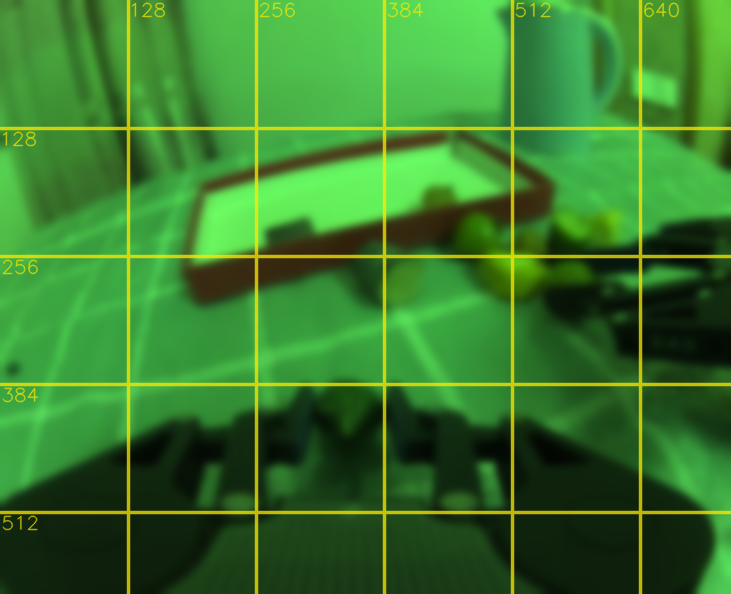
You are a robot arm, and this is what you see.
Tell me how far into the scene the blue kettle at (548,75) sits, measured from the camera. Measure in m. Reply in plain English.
Maybe 0.404 meters.

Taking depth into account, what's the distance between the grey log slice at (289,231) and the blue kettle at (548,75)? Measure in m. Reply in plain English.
Roughly 0.428 meters.

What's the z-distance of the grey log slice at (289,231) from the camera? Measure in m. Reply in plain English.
Roughly 0.255 meters.

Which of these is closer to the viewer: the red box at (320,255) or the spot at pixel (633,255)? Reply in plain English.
The nearer one is the spot at pixel (633,255).

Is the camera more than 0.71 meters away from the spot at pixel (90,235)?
no

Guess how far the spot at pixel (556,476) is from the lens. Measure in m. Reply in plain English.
Looks like 0.064 meters.

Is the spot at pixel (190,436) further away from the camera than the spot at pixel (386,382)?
no

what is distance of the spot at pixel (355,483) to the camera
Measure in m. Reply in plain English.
0.150 meters or so.

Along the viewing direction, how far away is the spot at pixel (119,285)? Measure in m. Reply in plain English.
It's about 0.292 meters away.

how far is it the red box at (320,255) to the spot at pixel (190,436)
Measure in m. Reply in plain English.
Around 0.191 meters, point to point.

